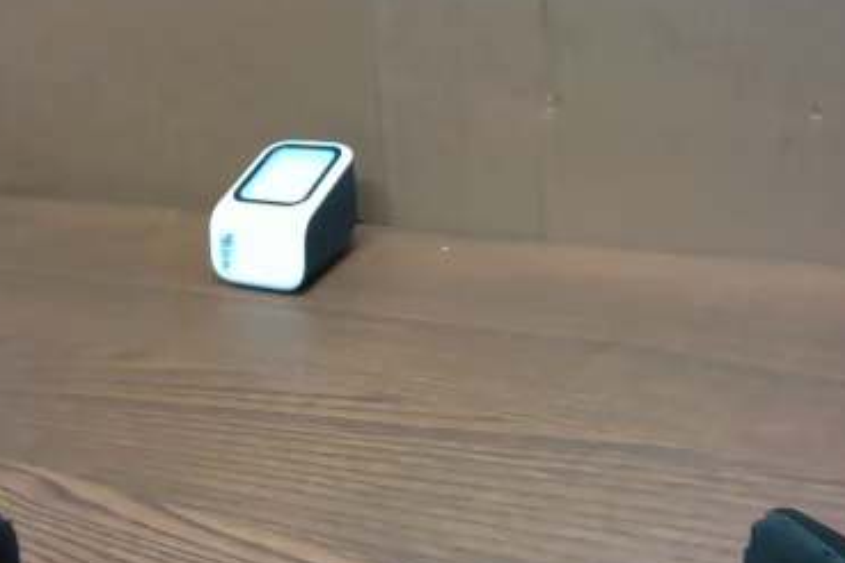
(1) Would the scanner be too wide to fit between fingers spread 2 inches apart?
A: Yes
B: No
Solution: A
(2) Does the scanner need to be pushed right or left to be horizontally centred in the photo?
A: right
B: left
Solution: A
